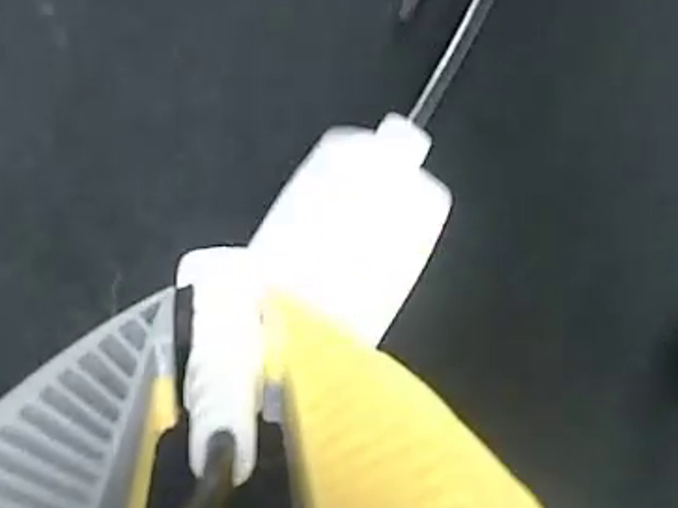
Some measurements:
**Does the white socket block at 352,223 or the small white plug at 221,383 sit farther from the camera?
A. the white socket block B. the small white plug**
A

